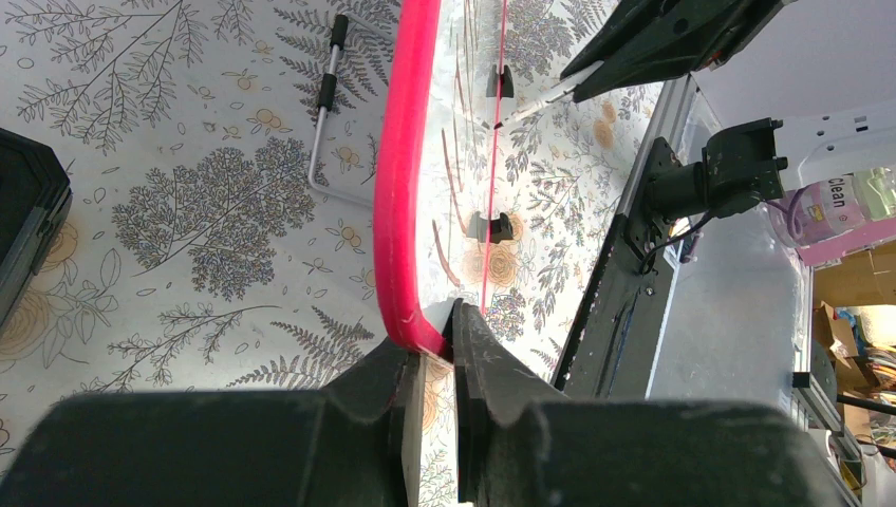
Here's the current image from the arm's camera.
[request] The marker at (564,87) — how far ahead of the fingertips along the approach axis, in cm?
[reply] 19.7
[request] lateral delta fingertips to the marker at (564,87)
[cm] Use signs: + is right.
[reply] +7.7
[request] Distance, please: fingertips to the black grip at (328,85). [cm]
[reply] 24.6
